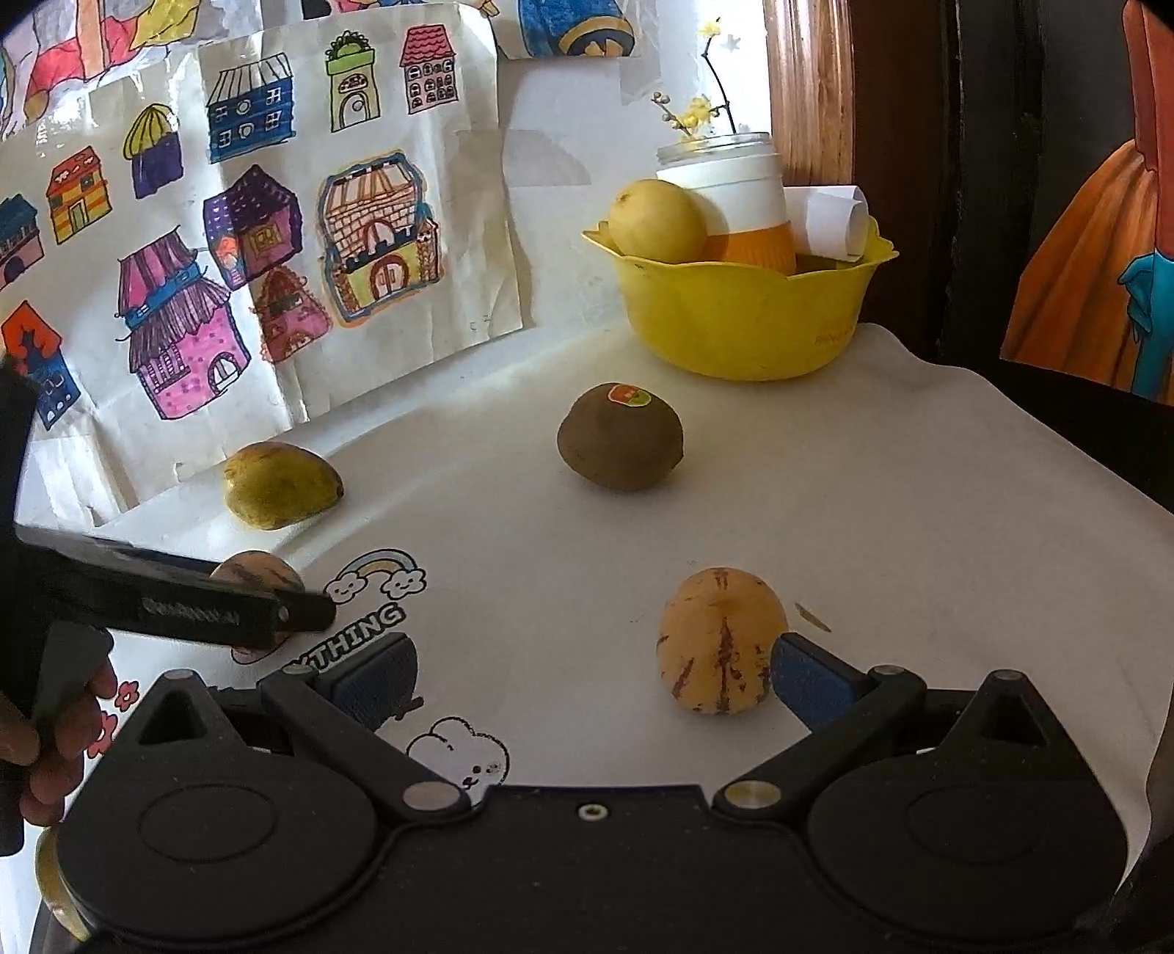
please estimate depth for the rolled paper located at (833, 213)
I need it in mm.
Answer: 309 mm.
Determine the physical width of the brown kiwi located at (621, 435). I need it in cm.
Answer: 6 cm.
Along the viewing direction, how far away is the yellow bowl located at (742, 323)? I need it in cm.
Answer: 30 cm.
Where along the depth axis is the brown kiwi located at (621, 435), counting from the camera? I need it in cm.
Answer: 27 cm.
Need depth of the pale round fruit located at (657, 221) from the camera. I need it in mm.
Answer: 271 mm.
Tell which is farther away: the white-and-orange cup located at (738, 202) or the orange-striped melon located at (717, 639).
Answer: The white-and-orange cup.
